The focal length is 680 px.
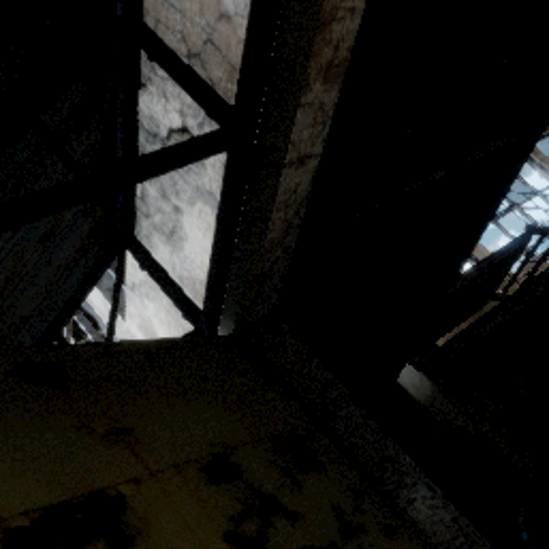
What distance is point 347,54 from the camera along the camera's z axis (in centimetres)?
277

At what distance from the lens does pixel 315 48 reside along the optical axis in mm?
2606

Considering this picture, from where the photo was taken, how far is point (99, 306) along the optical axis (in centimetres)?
554

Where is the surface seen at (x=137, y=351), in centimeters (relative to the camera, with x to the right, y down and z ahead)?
(-60, 36, 314)

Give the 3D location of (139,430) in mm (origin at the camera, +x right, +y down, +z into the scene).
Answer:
(-511, 615, 2692)

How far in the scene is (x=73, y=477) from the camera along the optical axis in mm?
2294

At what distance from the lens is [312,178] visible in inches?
129

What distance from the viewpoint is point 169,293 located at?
164 inches

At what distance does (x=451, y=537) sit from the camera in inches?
131

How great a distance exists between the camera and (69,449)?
2.39 meters

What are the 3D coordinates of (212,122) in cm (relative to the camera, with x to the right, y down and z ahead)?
(-27, -68, 321)

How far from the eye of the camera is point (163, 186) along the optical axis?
3.85 m
